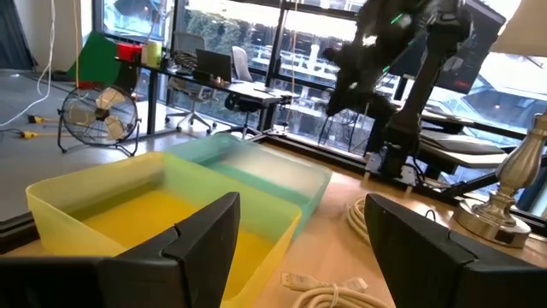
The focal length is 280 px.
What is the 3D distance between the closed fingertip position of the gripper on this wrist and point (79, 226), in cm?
24.1

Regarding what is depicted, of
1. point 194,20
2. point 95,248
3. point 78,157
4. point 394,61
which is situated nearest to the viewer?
point 95,248

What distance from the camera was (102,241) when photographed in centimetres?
24.2

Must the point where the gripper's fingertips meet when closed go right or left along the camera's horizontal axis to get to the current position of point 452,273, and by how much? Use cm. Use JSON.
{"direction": "right", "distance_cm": 2.9}

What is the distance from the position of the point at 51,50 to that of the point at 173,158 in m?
4.641

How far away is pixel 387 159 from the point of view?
2.389ft

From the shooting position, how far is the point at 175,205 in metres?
0.424

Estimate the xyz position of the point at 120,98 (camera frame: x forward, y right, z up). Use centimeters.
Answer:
(246.4, -139.9, 52.0)

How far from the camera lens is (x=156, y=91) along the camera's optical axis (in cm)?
289.8

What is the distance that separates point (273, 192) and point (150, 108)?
281.6 centimetres

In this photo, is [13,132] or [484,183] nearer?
[484,183]

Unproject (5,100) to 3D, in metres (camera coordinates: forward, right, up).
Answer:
(2.915, -2.876, 0.598)

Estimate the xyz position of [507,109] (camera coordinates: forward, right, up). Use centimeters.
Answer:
(295.2, 249.3, 51.5)

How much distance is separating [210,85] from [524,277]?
2.368 meters

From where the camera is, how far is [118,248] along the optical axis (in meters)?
0.237

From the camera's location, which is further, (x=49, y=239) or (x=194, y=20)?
(x=194, y=20)

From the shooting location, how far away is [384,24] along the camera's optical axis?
1.427 ft

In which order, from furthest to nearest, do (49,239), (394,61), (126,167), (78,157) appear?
1. (78,157)
2. (394,61)
3. (126,167)
4. (49,239)

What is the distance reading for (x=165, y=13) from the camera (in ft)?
12.263

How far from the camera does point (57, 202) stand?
0.312 meters

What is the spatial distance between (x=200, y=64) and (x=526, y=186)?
2.433m

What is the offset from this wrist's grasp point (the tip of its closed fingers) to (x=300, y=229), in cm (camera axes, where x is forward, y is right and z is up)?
(31.8, 2.7, -9.3)

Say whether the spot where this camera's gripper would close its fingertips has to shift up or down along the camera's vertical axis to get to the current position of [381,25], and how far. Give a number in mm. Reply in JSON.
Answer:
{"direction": "up", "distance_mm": 228}

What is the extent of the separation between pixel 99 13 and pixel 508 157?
195.86 inches

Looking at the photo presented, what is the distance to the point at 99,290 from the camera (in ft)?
0.119

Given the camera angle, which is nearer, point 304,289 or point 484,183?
point 304,289

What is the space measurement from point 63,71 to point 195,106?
6.748 feet
